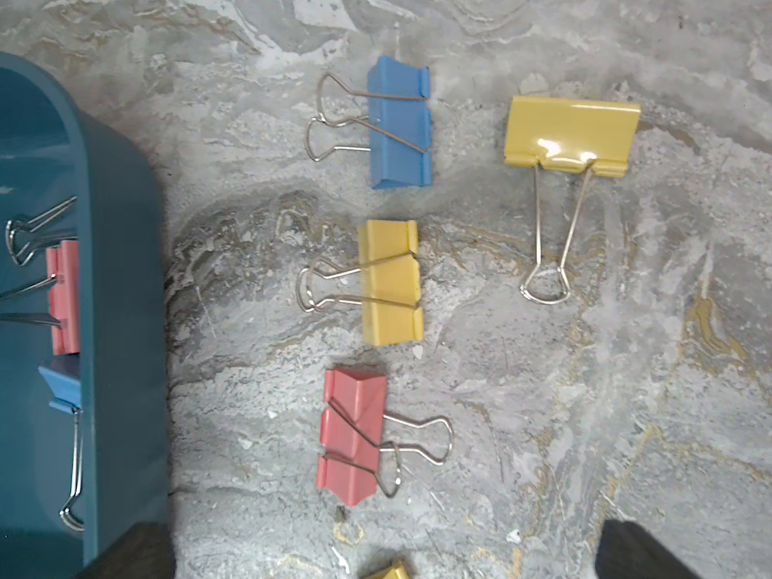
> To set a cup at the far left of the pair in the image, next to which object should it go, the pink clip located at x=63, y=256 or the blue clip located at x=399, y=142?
the pink clip
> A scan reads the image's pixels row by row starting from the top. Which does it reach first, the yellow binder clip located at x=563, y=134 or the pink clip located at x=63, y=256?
the yellow binder clip
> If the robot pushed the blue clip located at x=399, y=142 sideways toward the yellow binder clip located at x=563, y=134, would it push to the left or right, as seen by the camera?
right
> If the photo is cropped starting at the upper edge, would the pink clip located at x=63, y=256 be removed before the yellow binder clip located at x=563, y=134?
no
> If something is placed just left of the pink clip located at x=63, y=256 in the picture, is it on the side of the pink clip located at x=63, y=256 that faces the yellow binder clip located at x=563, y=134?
no
